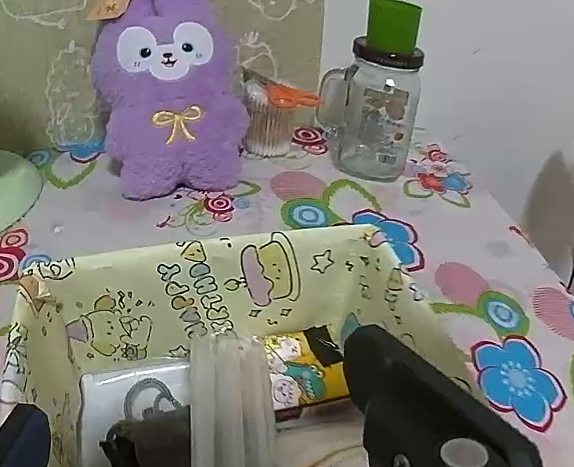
Distance from camera to the surface at [151, 12] minus distance to the surface at [112, 451]: what is it?
[1] 0.107m
[2] 0.050m
[3] 0.024m
[4] 0.226m
Answer: [4] 0.226m
How far back from the lens is the surface at [236, 118]?
[1] 0.325m
[2] 0.459m
Answer: [2] 0.459m
How distant is the surface at [236, 118] from the surface at [112, 451]?
[1] 0.337m
[2] 2.084m
[3] 1.135m
[4] 0.618m
Answer: [1] 0.337m
